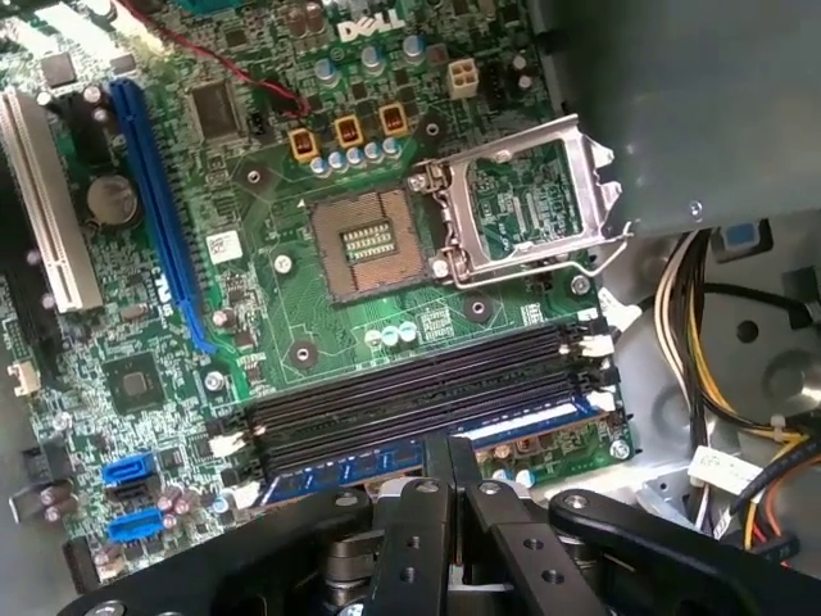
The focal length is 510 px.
Prompt: Suppose you tipped the photo onto its side so its top edge faced right. Which of the bare processor socket or the blue strip would sit nearer the right edge? Return JSON.
Response: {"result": "the bare processor socket"}

Prompt: If you push the green motherboard @ (x=257, y=294) toward the centre of the photo, on which side of it are you, right or left? Return JSON.
Response: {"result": "left"}

